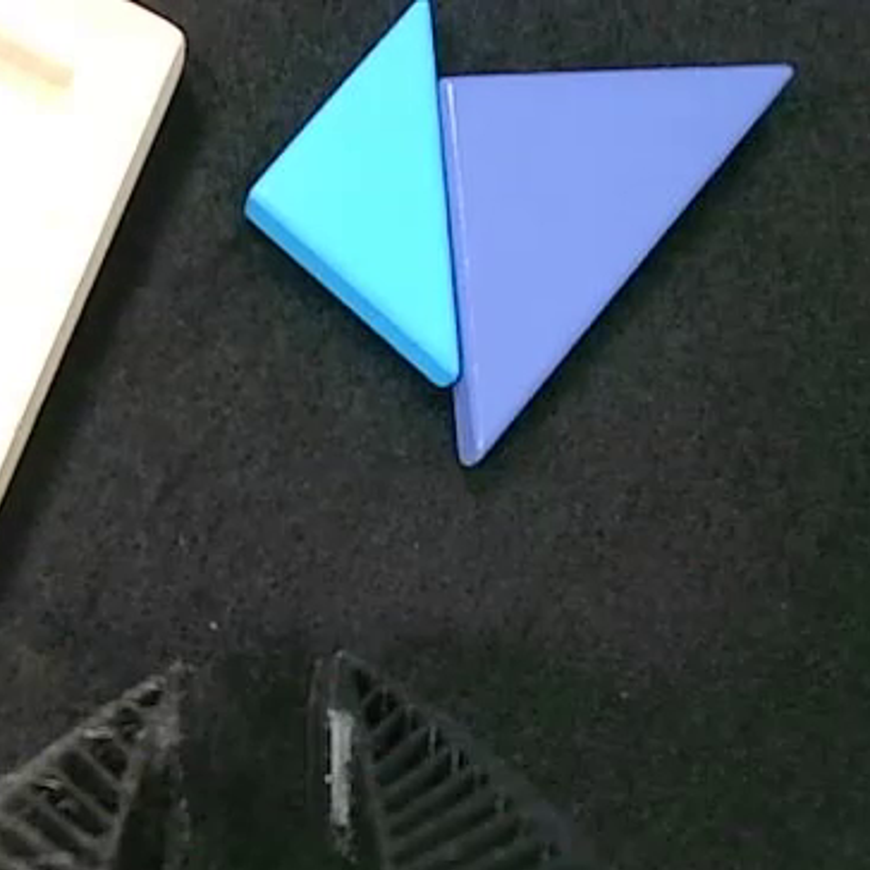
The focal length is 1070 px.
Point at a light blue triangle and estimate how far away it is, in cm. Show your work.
Position in the image: (364, 201)
Endpoints: (244, 207), (444, 192)
Size in the image = √((444 − 244)² + (207 − 192)²) = 201 px
True size ≈ 2.6 cm
Depth = focal length × true size / size in the image = 1070 × 2.6 / 201 = 13.8 cm
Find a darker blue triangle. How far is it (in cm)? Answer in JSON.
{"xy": [591, 180], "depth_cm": 14.2}
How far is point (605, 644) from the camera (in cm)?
15.0
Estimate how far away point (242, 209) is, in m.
0.144
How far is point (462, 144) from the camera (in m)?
0.140
